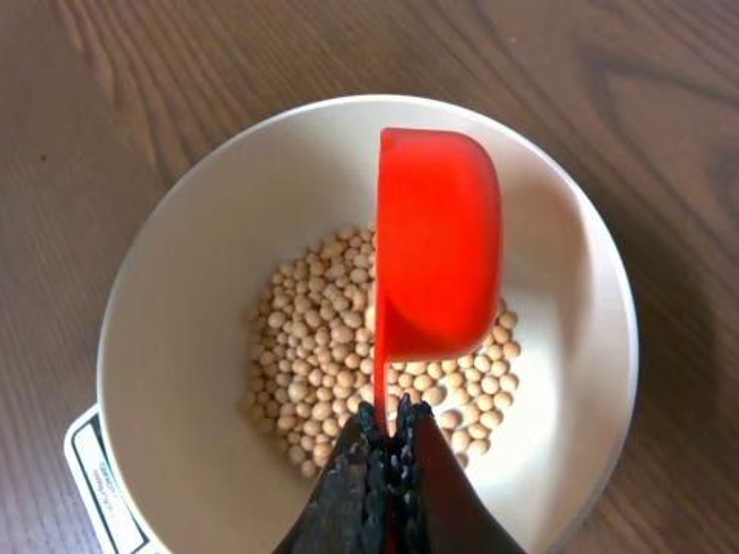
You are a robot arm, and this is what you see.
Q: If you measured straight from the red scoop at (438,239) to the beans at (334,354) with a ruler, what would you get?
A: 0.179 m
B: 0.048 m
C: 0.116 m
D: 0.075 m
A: C
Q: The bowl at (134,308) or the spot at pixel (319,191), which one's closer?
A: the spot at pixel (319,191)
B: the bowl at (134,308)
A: B
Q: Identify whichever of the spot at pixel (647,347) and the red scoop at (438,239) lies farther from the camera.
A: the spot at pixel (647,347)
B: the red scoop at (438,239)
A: A
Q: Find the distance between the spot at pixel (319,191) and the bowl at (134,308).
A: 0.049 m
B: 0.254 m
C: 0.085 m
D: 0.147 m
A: C
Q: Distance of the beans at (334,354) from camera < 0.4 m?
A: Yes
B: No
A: A
